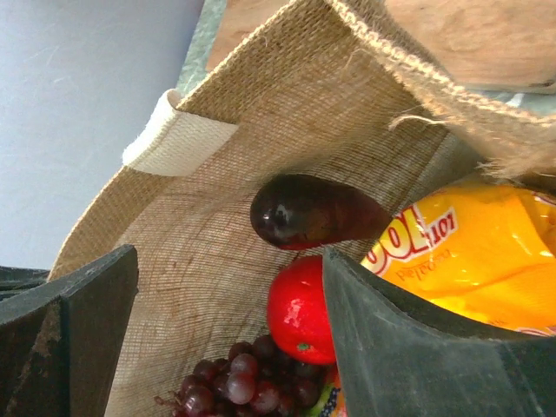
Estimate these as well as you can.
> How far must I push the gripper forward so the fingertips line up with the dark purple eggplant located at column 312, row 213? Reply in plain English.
The approach-axis offset between the TCP and the dark purple eggplant located at column 312, row 213 is 5.5 cm.
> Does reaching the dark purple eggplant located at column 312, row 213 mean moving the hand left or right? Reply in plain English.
From the hand's current position, the dark purple eggplant located at column 312, row 213 is to the right.
